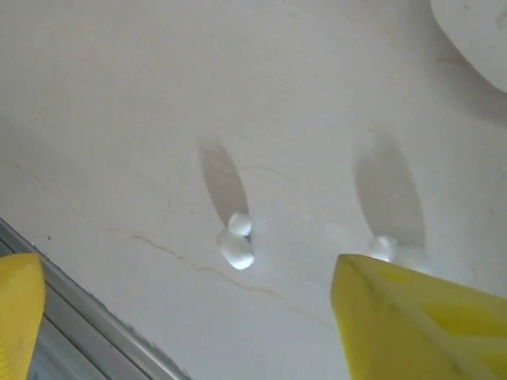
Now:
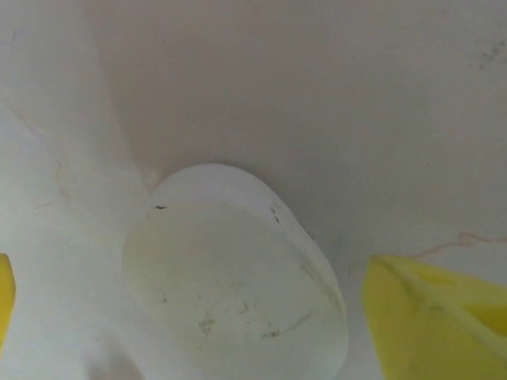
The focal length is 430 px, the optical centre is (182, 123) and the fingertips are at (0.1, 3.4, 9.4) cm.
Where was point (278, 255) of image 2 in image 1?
out of view
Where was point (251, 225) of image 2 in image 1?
out of view
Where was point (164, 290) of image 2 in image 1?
out of view
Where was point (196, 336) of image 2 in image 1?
[491, 35]
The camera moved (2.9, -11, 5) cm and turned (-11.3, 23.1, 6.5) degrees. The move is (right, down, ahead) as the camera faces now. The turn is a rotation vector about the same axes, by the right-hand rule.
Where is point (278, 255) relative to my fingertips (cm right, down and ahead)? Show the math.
Match in image 1: out of view, so can't triangulate
Estimated depth ≈ 8.9 cm
Right of the camera = (x - centre x) · depth / focal length = (278 - 182) · 8.9 / 430 = 2.0 cm
Down from the camera = (y - centre y) · depth / focal length = (255 - 123) · 8.9 / 430 = 2.7 cm
Offset = (right, down, depth) - fingertips = (2.0, 2.7, 8.9) - (0.1, 3.4, 9.4) = (1.9, -0.7, -0.5) cm
Between the fingers? yes
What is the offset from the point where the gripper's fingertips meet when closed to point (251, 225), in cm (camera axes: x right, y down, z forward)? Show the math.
Match in image 1: out of view, so can't triangulate
Estimated depth ≈ 8.8 cm
Right of the camera = (x - centre x) · depth / focal length = (251 - 182) · 8.8 / 430 = 1.4 cm
Down from the camera = (y - centre y) · depth / focal length = (225 - 123) · 8.8 / 430 = 2.1 cm
Offset = (right, down, depth) - fingertips = (1.4, 2.1, 8.8) - (0.1, 3.4, 9.4) = (1.3, -1.3, -0.6) cm
Between the fingers? maybe
